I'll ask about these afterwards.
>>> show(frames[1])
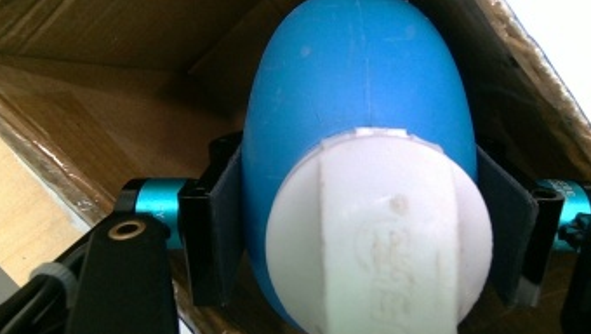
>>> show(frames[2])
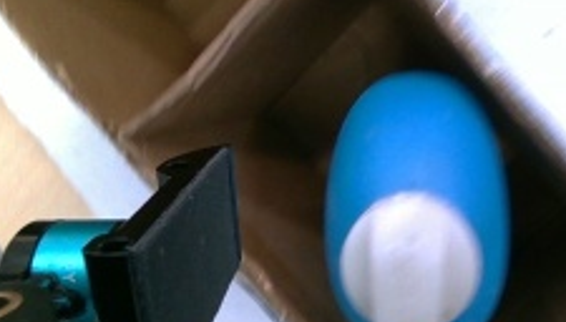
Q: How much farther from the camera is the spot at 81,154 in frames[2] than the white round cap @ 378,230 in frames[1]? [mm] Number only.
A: 279
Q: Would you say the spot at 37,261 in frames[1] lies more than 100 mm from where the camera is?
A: Yes
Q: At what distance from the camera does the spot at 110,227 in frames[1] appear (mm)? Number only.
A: 71
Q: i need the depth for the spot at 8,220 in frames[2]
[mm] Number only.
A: 355
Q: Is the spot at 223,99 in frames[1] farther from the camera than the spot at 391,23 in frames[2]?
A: No
